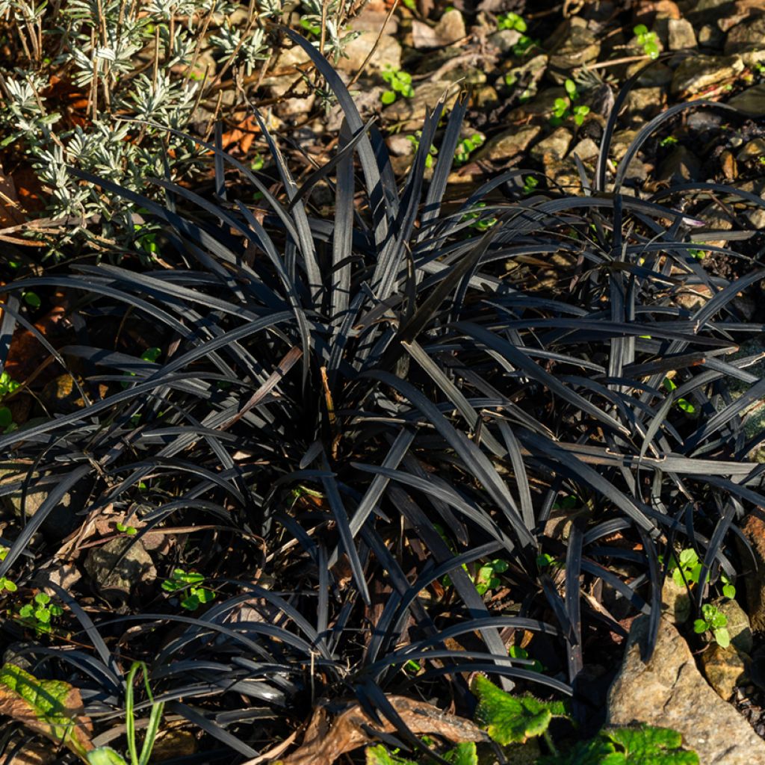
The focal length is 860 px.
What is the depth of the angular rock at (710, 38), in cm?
377.9
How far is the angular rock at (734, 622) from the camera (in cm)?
228.7
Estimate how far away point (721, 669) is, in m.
2.19
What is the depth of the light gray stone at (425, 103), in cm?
378.9
